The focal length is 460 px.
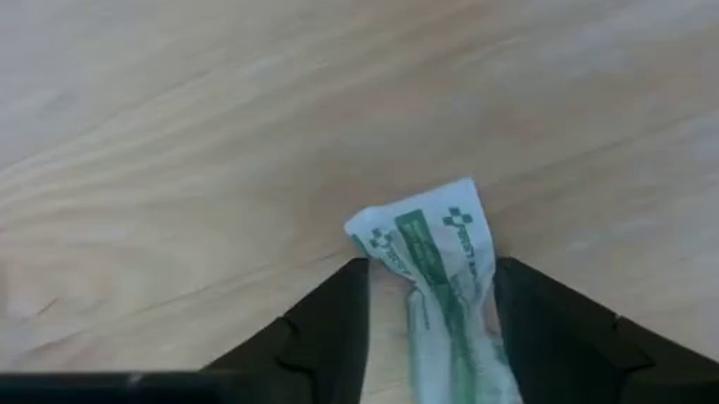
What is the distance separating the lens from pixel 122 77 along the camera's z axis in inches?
3.89

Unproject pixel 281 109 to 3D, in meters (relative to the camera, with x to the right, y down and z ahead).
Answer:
(-0.016, -0.019, 0.098)

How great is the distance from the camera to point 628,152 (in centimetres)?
9.3

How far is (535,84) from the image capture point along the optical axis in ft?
0.294

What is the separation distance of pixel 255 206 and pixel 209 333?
42 millimetres

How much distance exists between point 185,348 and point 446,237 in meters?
0.079

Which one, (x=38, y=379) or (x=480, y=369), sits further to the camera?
(x=480, y=369)

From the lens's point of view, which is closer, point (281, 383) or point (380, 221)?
point (281, 383)

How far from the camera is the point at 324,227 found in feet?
0.354

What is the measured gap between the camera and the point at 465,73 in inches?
3.55

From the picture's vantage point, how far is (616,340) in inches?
2.51

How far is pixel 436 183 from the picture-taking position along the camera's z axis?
0.329 feet

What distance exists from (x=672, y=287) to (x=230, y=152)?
0.108 meters

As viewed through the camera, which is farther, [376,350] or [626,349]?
[376,350]

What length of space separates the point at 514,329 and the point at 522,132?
4.1cm

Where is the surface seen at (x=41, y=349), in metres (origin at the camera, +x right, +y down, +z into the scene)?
(-0.089, 0.041, 0.134)

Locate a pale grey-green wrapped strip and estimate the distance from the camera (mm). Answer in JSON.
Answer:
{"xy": [437, 253], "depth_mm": 102}

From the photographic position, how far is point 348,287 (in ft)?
0.291
